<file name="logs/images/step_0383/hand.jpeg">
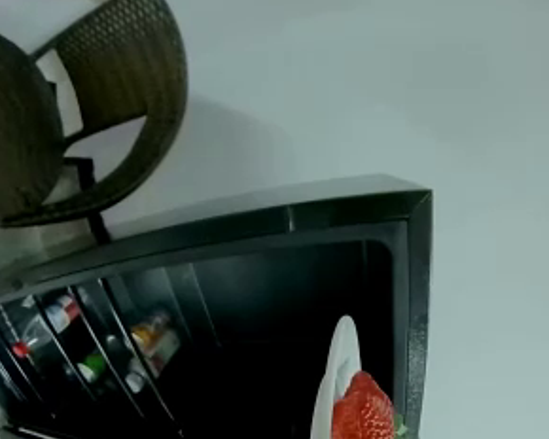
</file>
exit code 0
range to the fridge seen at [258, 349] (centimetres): 57.4
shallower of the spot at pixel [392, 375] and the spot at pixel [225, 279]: spot at pixel [392, 375]
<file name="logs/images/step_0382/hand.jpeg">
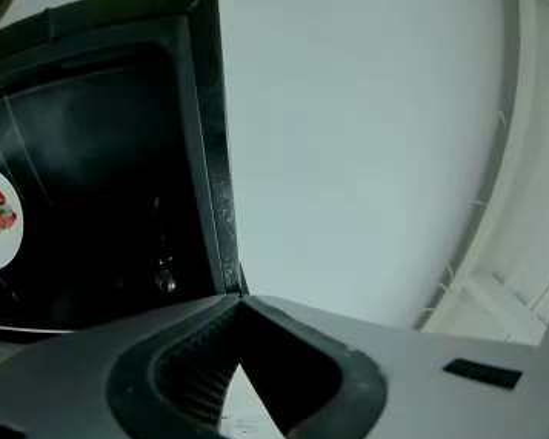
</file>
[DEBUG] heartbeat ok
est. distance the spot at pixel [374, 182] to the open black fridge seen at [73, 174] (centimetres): 106.3
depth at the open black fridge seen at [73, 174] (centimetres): 36.9
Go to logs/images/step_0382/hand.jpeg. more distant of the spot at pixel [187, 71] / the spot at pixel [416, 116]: spot at pixel [416, 116]
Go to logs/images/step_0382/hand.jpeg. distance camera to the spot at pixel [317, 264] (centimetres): 117.4
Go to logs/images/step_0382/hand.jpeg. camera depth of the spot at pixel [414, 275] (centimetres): 155.1
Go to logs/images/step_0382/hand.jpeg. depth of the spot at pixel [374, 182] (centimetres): 99.3
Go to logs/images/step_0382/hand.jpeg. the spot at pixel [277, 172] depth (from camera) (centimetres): 83.6
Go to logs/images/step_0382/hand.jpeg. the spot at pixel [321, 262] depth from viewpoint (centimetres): 117.6
